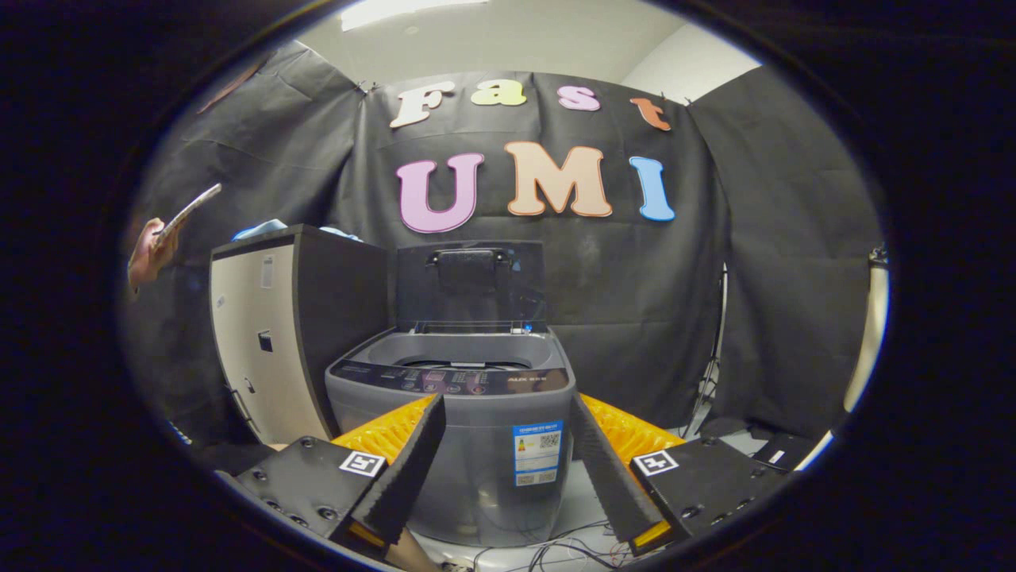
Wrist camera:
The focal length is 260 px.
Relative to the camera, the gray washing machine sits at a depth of 57.6 centimetres.
